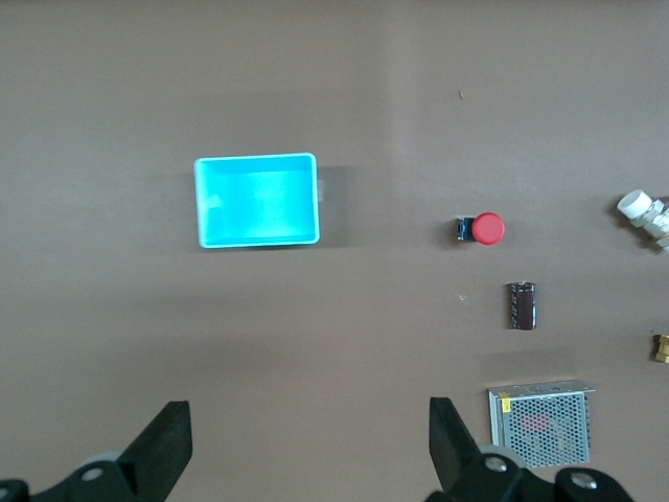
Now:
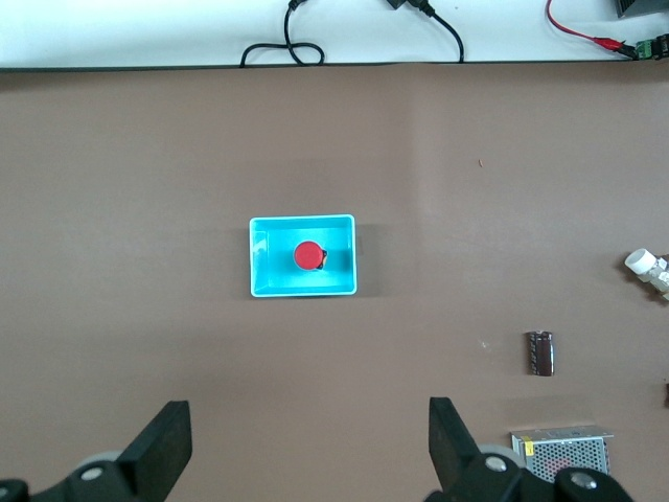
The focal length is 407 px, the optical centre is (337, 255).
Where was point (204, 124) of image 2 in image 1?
[144, 52]
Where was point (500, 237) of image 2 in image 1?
[481, 179]
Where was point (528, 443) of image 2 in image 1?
[505, 400]
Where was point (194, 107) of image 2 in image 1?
[132, 30]
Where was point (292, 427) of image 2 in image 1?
[254, 387]
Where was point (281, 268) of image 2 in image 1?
[235, 216]
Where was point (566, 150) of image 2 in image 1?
[557, 78]
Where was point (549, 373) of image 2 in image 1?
[530, 327]
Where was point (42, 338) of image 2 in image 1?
out of view
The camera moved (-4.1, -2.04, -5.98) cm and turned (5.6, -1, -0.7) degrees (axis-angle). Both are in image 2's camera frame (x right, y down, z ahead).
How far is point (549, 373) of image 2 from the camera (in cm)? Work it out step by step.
Match in image 1: (530, 327)
Lens distortion: small
Without the rotation = (530, 327) rotated by (-5.6, 1, 0.7) degrees = (542, 372)
Shift in x = 542 - 549 = -7 px, too small to triangulate
Depth by eye ≈ 58.4 cm
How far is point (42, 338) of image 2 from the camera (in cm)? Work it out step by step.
Match in image 1: out of view, so can't triangulate
Depth by eye ≈ 63.2 cm
